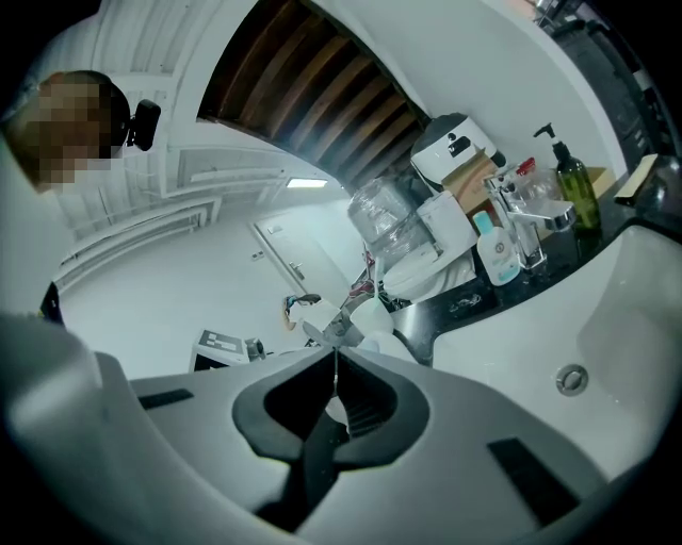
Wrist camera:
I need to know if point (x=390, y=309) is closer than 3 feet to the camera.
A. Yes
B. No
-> B
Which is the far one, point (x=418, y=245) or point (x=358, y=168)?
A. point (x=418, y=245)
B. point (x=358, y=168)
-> B
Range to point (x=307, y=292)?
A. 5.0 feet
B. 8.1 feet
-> B
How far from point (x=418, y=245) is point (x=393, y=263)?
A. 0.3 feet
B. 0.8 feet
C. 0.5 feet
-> B
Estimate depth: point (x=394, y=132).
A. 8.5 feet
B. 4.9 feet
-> B
